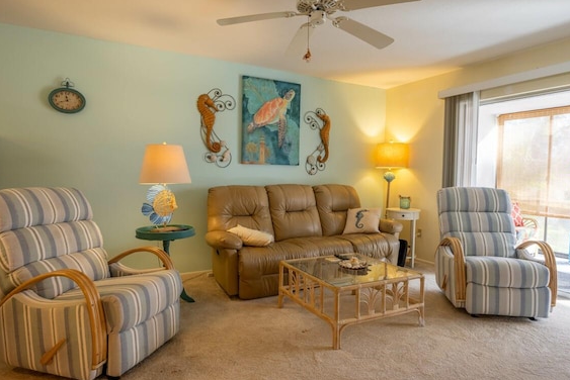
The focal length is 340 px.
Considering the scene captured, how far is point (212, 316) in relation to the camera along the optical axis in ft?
8.91

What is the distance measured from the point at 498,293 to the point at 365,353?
130 cm

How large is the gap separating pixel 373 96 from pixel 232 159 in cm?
235

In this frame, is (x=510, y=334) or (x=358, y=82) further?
(x=358, y=82)

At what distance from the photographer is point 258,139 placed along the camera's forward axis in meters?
4.16

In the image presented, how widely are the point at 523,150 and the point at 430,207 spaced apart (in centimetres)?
130

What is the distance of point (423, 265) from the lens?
4.44 meters

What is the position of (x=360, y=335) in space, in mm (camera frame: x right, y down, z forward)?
(537, 1027, 2411)

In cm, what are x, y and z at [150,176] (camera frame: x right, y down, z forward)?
(-109, -11, 280)

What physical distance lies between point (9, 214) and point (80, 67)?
1950mm

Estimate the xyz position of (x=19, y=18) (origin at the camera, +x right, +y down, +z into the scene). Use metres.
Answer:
(-2.23, -1.44, 2.95)

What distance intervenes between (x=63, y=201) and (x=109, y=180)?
47.4 inches

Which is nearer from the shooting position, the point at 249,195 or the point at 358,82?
the point at 249,195

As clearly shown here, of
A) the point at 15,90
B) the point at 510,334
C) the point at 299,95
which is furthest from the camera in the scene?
the point at 299,95

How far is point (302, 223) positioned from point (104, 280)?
2.16m

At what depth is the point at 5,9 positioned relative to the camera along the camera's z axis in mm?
2780

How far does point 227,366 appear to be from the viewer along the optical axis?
2007mm

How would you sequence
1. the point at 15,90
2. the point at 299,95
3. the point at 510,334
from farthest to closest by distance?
1. the point at 299,95
2. the point at 15,90
3. the point at 510,334

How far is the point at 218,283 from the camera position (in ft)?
11.6

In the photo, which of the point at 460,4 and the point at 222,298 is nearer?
the point at 460,4

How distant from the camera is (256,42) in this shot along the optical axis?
11.0 feet

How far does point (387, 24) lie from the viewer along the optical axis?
2924 millimetres

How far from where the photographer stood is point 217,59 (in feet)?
12.8
